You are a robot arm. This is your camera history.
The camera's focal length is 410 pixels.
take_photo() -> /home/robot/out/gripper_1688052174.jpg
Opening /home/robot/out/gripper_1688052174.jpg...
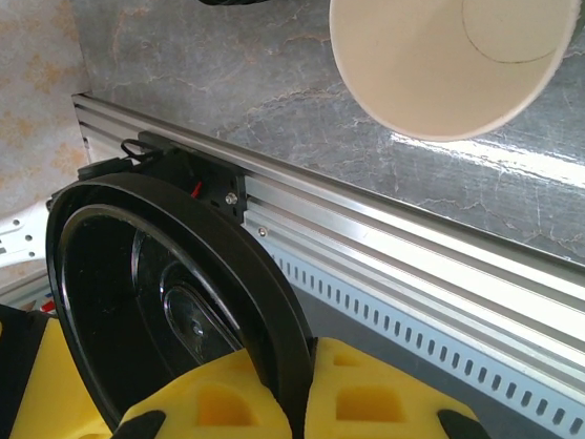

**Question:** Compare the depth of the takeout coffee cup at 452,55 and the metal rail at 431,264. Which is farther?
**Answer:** The metal rail

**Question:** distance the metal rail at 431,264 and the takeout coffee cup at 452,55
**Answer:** About 16 cm

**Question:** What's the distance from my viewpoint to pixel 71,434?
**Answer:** About 15 cm

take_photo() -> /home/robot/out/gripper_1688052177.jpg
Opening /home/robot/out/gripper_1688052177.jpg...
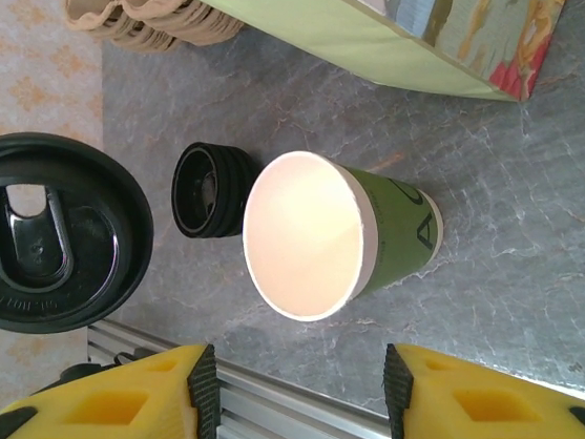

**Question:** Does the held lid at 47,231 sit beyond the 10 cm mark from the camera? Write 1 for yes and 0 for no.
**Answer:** 1

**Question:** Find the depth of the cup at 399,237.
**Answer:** About 22 cm

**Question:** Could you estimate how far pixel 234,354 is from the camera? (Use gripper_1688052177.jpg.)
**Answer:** About 44 cm

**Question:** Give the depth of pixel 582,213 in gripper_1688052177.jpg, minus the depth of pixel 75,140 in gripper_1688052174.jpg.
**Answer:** -48 cm

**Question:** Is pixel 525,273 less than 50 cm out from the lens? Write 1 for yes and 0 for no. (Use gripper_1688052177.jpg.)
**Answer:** 1

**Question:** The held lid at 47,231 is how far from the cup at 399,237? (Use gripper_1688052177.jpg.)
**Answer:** About 16 cm

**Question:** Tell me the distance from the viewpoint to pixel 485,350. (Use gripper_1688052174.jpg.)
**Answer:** About 32 cm

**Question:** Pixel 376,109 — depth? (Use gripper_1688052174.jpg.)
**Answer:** About 17 cm

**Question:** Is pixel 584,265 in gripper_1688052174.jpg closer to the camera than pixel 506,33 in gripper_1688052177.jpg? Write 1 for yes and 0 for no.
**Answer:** 0

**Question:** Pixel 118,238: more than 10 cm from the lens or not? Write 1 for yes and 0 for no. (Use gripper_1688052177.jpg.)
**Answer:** 1

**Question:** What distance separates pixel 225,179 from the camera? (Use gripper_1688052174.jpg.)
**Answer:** About 44 cm

